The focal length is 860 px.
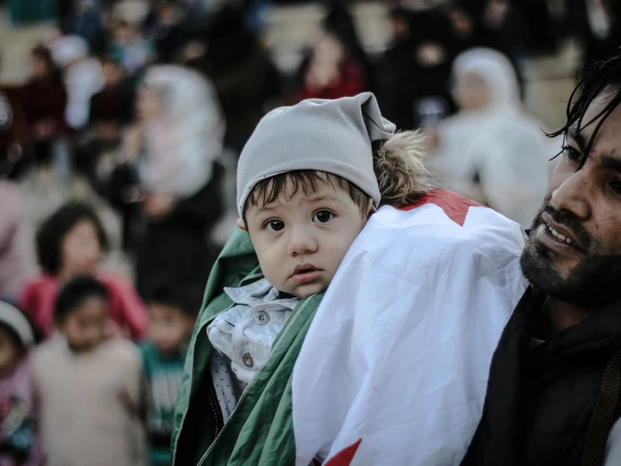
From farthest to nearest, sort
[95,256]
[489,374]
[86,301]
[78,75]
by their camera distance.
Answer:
[78,75] → [95,256] → [86,301] → [489,374]

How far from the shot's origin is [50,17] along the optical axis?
43.7 ft

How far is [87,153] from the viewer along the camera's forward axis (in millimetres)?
9072

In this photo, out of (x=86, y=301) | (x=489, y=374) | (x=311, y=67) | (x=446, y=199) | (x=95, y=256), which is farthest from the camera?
(x=311, y=67)

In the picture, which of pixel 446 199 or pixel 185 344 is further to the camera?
pixel 185 344

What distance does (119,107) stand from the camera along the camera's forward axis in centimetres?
906

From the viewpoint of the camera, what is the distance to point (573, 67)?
9.09 meters

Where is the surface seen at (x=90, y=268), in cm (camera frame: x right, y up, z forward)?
(-129, -21, 503)

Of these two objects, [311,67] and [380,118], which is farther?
[311,67]

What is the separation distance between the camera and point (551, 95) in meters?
8.96

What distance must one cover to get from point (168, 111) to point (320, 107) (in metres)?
4.98

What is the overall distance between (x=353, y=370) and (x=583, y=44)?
7087 mm

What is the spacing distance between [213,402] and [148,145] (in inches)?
189

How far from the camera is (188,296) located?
14.9ft

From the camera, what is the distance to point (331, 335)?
1.85 m

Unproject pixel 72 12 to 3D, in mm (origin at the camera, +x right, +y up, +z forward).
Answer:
(-3460, 3200, 12447)

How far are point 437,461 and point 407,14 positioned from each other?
6709 millimetres

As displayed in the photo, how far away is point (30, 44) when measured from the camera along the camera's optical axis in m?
13.0

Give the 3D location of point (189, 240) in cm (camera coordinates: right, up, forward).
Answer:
(-80, -5, 565)

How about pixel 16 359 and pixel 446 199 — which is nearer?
pixel 446 199

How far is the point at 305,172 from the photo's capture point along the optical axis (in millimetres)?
2072

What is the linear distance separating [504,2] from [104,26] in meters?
5.78

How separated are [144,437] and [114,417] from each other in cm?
18
